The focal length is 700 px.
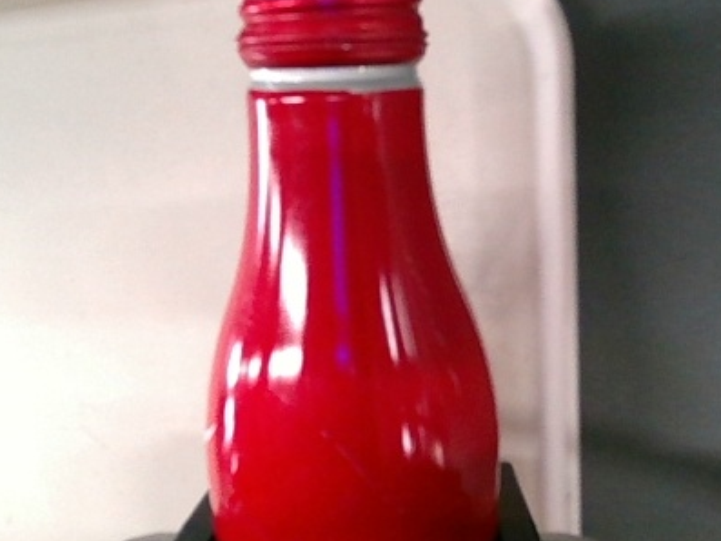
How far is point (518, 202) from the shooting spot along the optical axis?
16.6 centimetres

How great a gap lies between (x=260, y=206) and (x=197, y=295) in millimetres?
96

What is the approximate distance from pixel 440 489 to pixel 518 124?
3.64 inches

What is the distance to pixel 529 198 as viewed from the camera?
0.165m

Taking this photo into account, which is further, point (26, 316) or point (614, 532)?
point (26, 316)

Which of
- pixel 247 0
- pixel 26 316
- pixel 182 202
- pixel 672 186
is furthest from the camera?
pixel 26 316

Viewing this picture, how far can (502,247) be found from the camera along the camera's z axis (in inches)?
6.66

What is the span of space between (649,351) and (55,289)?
16.6cm

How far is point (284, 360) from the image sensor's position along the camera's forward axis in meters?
0.105

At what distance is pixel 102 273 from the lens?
0.205 meters

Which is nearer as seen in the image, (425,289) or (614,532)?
(425,289)

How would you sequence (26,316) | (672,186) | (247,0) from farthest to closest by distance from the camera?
(26,316) > (672,186) > (247,0)

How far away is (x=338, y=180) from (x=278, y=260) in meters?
0.015

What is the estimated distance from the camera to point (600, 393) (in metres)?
0.169

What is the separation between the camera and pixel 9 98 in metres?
0.208

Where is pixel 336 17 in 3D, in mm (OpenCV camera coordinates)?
(-3, -35, 97)

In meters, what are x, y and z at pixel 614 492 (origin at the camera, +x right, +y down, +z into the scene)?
(0.063, 0.055, 0.171)

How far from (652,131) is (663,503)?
9.0 cm

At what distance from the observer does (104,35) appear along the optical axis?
19.5cm

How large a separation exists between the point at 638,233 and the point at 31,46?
0.173 metres

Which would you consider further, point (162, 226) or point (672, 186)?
point (162, 226)

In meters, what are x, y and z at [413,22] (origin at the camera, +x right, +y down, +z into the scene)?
(0.008, -0.037, 0.102)

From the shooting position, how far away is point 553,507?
0.567 ft
